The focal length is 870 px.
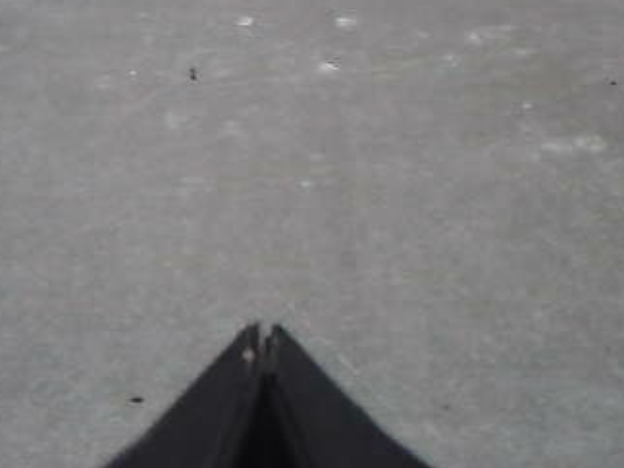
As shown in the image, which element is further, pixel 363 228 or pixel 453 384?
pixel 363 228

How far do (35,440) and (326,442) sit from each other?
0.196m

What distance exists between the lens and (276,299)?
1.071 feet

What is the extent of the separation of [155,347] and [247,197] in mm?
101

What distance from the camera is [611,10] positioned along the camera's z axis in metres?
0.585

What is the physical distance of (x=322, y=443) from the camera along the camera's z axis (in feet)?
0.310

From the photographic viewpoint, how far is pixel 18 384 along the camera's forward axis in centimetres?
28.5

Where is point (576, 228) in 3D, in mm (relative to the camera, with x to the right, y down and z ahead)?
(110, -3, 374)

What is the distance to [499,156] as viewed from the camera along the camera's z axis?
421mm

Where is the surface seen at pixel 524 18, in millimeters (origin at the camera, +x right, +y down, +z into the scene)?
(138, -140, 570)

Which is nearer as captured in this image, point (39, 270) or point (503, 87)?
point (39, 270)

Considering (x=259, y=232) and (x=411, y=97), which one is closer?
(x=259, y=232)

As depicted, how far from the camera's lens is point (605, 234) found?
37.3cm

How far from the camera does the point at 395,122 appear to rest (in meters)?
0.447

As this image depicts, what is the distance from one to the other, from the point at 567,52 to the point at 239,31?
0.197 meters

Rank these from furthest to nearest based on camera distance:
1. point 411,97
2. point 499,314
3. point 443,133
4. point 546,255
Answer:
point 411,97, point 443,133, point 546,255, point 499,314

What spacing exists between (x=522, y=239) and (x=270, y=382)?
10.69 inches

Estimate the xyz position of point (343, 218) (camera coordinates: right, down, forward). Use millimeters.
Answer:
(13, -7, 373)

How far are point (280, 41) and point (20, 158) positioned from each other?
191mm

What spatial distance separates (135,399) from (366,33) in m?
0.326

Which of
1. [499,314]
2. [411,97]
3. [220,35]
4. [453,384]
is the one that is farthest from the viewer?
[220,35]

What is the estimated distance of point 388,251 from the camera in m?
0.355

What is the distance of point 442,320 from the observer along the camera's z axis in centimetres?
32.2
